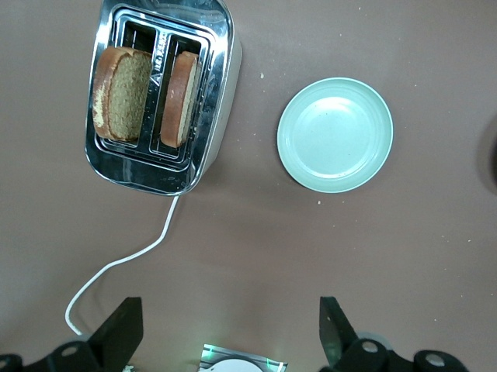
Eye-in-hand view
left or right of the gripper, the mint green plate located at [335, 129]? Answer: right
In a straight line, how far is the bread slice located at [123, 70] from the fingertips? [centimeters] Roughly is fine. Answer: approximately 28 cm
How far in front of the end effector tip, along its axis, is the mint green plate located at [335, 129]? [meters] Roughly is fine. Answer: approximately 0.38 m
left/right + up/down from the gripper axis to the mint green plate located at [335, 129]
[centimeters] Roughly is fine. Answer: right: 16 cm, then up: 13 cm
